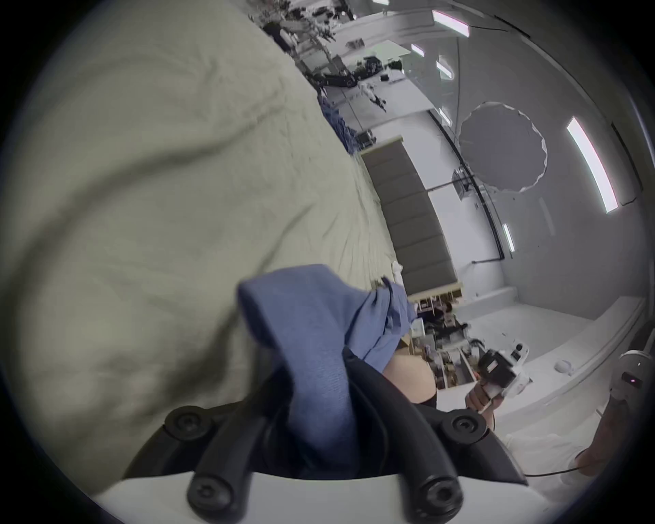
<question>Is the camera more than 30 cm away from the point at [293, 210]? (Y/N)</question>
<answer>N.</answer>
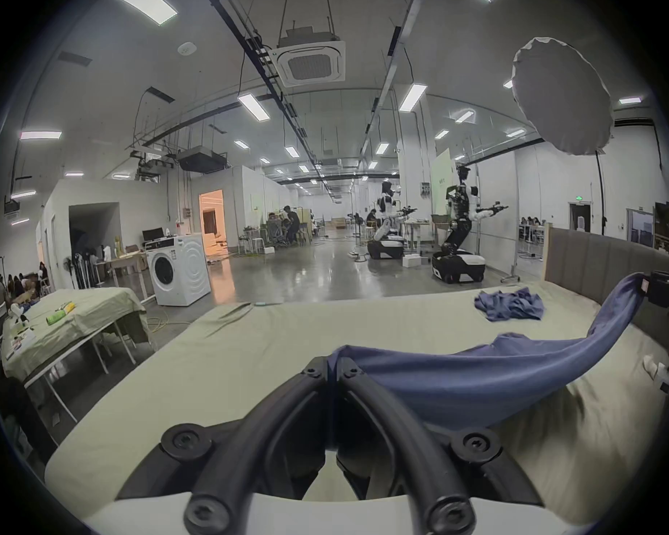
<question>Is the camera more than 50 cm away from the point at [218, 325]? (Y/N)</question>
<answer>Y.</answer>
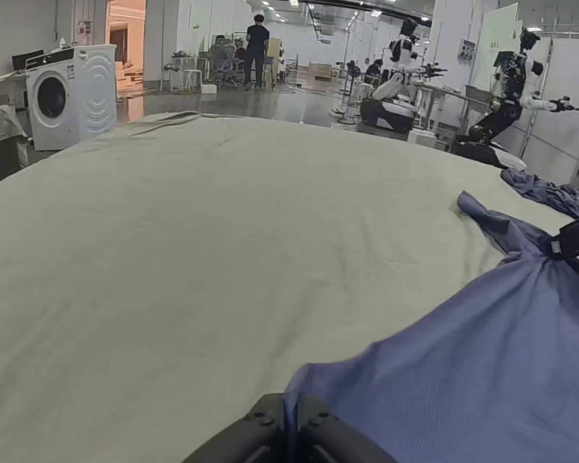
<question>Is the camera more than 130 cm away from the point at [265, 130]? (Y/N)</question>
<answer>N.</answer>
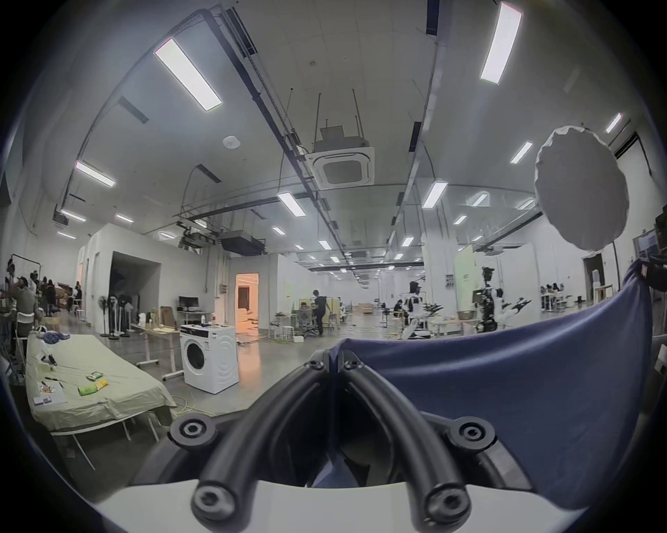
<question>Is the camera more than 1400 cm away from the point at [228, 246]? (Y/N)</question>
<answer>N.</answer>
